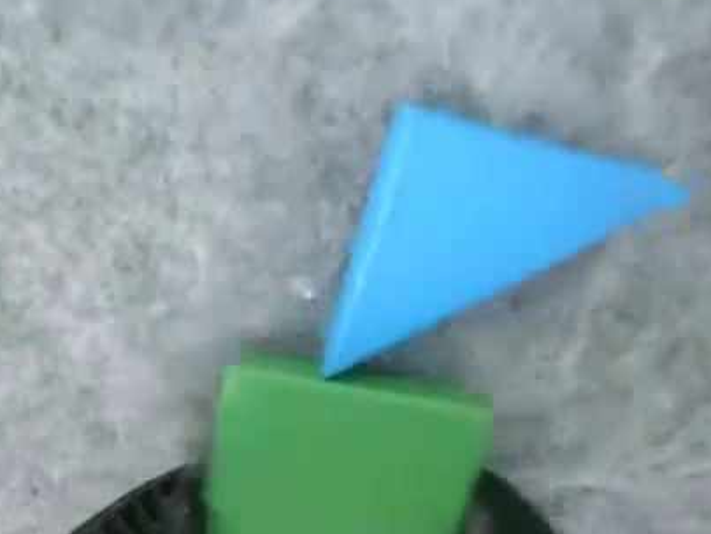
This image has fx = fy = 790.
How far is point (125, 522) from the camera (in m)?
0.107
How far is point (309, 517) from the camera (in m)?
0.111
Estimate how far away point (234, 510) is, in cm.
11.1
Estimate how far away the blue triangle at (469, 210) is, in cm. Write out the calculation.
Actual span ~ 2.4 cm
Endpoints: (418, 105), (507, 286)
Span in pixels = sqrt((507 - 418)**2 + (286 - 105)**2) = 202 px
Depth = focal length * actual span / span in pixels = 790 * 2.4 / 202 = 9.4 cm
